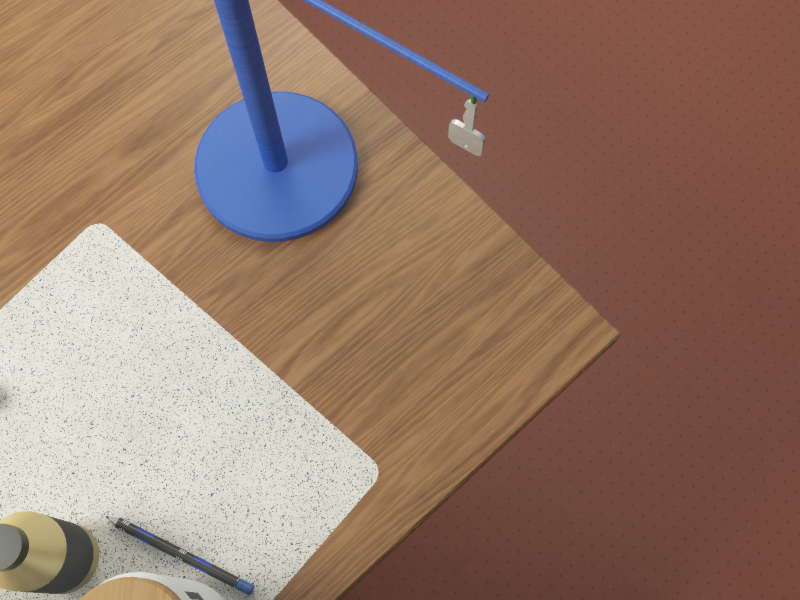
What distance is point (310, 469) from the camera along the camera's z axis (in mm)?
755

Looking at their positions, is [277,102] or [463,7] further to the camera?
[463,7]

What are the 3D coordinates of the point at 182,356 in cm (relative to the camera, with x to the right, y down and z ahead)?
(-18.2, 4.7, 78.5)

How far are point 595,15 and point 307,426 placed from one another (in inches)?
47.76

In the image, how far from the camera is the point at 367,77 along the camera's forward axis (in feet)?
5.486

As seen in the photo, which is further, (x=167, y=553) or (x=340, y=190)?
(x=340, y=190)

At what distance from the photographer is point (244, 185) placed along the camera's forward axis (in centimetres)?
82.0

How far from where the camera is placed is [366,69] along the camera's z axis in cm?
167.7

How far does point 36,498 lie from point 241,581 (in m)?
0.180

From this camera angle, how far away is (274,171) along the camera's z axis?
82.2 cm

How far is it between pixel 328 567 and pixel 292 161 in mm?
346

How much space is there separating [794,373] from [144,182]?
1106mm

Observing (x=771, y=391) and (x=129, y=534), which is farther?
(x=771, y=391)

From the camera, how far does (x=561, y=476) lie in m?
1.447

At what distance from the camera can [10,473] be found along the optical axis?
2.474ft

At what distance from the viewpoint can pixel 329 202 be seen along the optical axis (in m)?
0.815

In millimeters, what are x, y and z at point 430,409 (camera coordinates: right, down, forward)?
(25, 90, 771)
